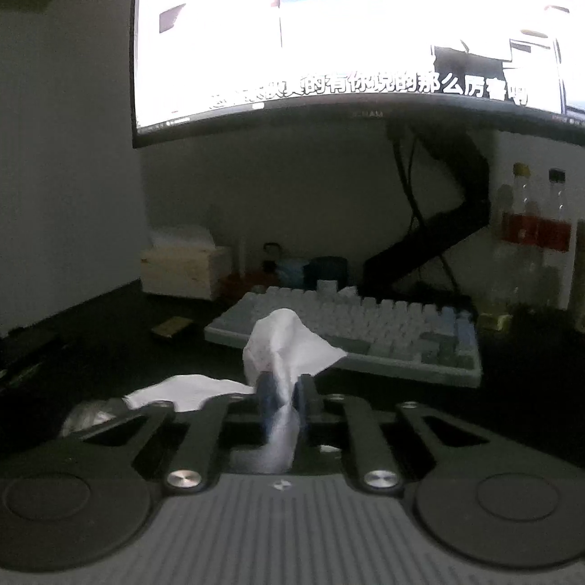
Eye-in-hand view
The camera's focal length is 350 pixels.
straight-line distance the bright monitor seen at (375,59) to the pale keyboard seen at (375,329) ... 29.8 centimeters
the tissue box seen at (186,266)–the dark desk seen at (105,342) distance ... 18.8 centimeters
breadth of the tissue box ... 16.4 centimeters
